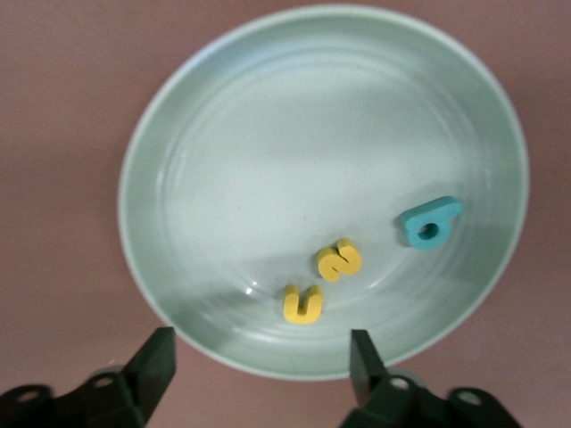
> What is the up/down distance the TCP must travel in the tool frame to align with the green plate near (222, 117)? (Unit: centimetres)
10.6cm up.
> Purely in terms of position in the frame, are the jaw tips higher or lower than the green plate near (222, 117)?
Lower.
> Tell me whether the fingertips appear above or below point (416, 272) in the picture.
Below.
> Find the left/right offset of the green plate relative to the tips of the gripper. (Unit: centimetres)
2.0cm left.
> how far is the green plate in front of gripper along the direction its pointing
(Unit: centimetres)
1.4cm.
